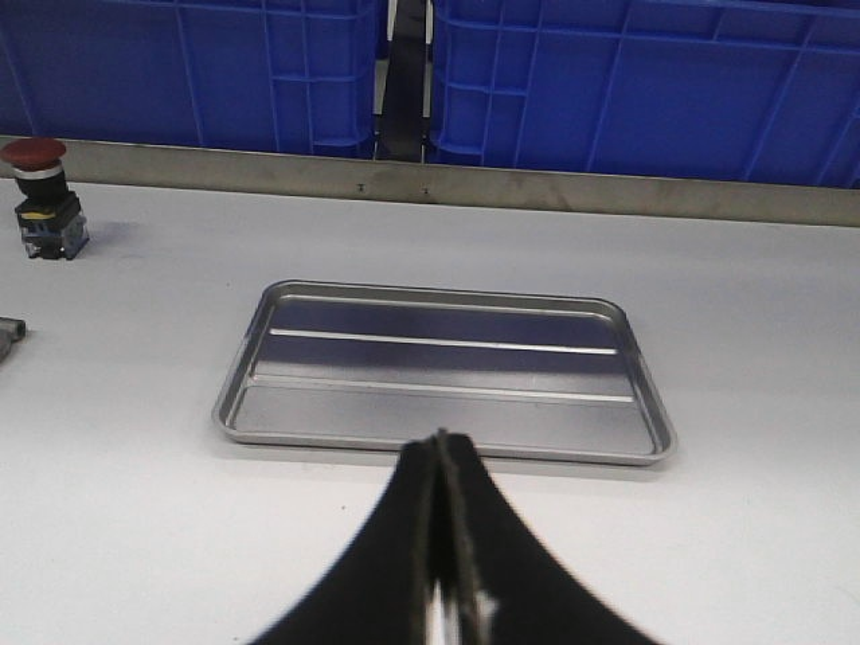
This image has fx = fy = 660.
Compared with the fingertips, the tray at (344, 366) sits off to the side by 0.052m left.
The along-axis distance from the fingertips to the tray at (344, 366) works out to 0.251m.
